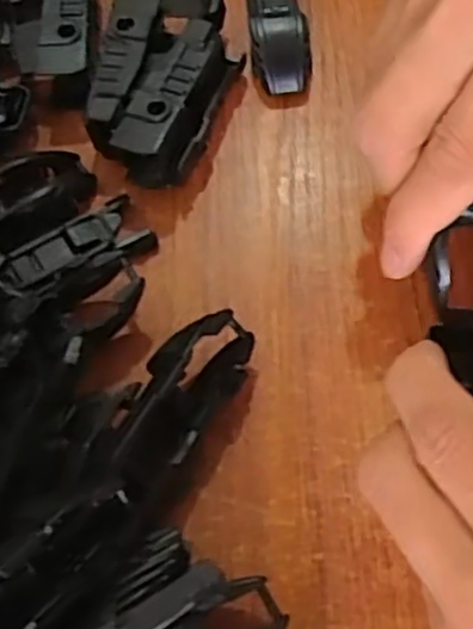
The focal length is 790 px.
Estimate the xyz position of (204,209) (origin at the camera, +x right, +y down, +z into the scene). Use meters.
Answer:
(-0.010, -0.034, 0.252)

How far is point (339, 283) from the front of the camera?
24.0 cm

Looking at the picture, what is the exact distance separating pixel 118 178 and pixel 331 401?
9.9 centimetres

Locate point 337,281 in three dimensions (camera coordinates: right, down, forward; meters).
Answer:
(0.031, -0.011, 0.240)

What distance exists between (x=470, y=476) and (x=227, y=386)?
0.244ft

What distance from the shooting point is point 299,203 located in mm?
251

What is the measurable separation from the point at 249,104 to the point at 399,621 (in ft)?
0.541

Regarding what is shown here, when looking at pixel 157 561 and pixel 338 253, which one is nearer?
pixel 157 561

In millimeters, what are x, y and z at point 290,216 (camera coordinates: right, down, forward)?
(18, -32, 250)

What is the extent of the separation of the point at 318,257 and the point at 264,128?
0.168 feet

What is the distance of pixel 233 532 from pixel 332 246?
88 millimetres

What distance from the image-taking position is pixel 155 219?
25.2 centimetres

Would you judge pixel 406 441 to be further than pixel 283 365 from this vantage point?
No

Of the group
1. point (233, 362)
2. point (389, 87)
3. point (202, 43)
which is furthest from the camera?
point (202, 43)

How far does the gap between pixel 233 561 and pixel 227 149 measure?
12.7 centimetres

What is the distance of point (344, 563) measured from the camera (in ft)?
0.697

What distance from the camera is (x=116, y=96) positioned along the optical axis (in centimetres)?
24.2

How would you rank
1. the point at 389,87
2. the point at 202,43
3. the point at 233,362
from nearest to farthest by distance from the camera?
the point at 389,87, the point at 233,362, the point at 202,43

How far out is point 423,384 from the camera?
18.6 centimetres

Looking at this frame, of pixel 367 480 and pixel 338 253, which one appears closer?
pixel 367 480

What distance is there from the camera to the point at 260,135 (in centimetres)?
26.2

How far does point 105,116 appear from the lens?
9.43 inches

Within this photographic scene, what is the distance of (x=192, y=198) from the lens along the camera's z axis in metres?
0.253
